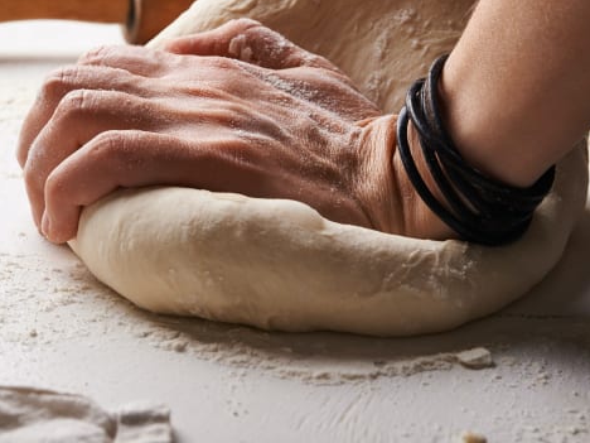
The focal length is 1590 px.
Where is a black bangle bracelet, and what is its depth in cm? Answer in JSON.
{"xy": [458, 178], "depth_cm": 58.2}
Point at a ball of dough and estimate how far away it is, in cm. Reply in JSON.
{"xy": [312, 263], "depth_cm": 56.8}
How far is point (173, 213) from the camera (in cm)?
57.2
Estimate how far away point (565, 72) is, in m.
0.540
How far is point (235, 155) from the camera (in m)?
0.596
